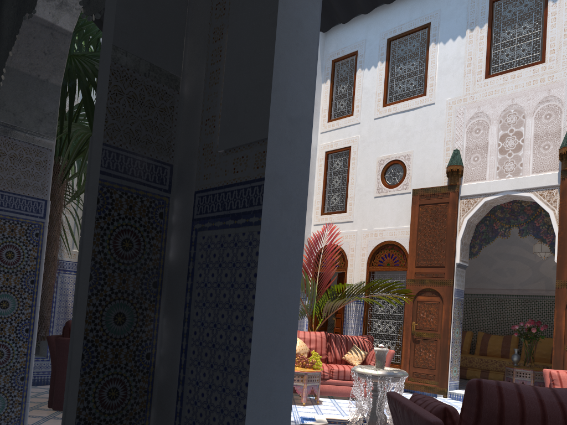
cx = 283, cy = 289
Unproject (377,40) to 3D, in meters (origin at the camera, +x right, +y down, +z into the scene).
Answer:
(1.32, -3.50, 6.81)

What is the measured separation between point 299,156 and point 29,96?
174 cm

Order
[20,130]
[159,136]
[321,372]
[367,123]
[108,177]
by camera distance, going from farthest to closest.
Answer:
[367,123] > [321,372] > [20,130] > [159,136] > [108,177]

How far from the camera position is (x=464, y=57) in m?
5.88

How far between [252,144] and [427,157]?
17.3 ft

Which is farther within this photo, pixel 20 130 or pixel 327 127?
pixel 327 127

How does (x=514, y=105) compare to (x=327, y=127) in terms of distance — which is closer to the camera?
(x=514, y=105)

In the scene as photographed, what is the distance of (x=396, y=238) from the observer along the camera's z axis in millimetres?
6303

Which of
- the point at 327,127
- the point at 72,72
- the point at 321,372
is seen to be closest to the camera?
the point at 72,72

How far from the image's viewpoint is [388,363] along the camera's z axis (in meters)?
5.15

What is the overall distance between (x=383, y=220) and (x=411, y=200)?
45 cm

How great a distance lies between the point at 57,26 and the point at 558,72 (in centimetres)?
501

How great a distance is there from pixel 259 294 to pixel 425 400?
3.75 ft

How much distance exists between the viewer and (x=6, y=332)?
2.24 meters

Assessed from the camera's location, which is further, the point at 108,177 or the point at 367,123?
the point at 367,123

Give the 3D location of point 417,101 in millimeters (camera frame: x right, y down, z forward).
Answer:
(1731, -2428, 6277)

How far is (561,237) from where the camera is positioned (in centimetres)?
492

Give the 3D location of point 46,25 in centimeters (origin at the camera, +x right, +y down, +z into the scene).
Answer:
(-110, -122, 224)

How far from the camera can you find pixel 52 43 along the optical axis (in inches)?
89.9

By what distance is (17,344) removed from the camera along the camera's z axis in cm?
227

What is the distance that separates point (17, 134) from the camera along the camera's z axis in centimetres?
225

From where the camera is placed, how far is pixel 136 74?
1.51m

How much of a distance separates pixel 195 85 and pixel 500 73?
17.0ft
